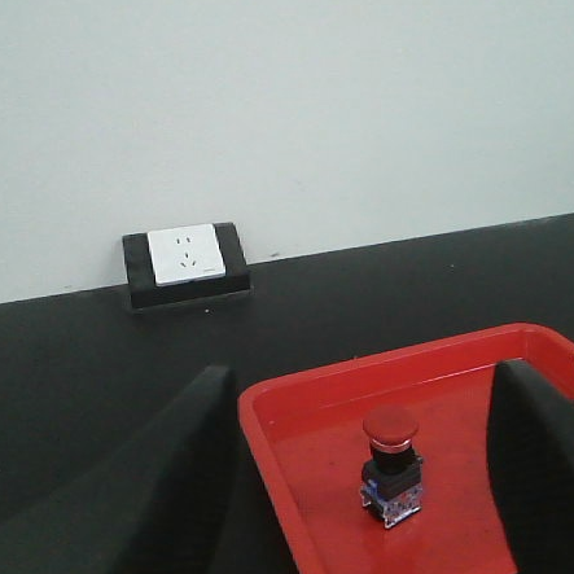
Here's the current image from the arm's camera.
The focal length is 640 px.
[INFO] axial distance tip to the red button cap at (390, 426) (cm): 26.0
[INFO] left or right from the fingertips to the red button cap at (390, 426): right
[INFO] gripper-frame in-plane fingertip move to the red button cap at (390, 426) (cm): right 2.0 / down 20.5
